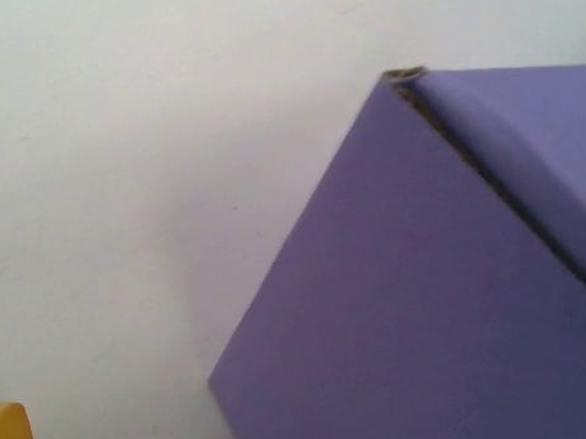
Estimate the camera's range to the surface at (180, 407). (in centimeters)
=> 12.3
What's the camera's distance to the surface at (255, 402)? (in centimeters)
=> 10.9
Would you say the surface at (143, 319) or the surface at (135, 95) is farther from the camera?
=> surface at (135, 95)
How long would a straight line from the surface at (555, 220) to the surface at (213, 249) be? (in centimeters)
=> 11.2
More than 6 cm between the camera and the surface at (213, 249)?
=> yes
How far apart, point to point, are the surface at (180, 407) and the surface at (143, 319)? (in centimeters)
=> 2.5
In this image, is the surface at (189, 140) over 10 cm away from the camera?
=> yes
